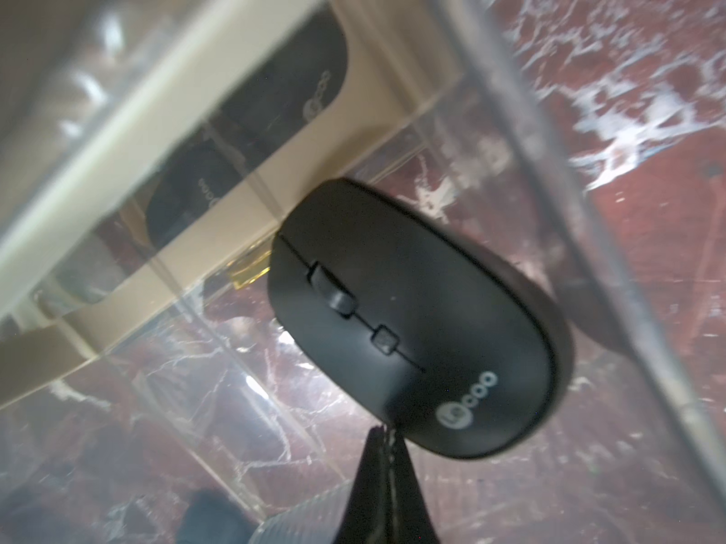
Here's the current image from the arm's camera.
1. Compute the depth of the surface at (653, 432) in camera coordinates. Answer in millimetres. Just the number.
180
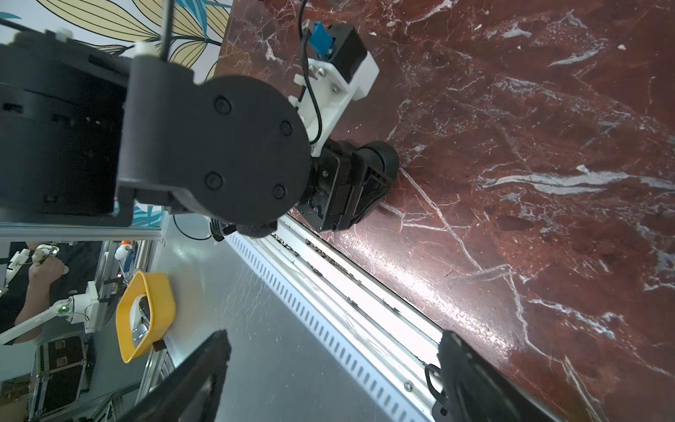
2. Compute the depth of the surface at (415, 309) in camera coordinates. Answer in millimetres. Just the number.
293
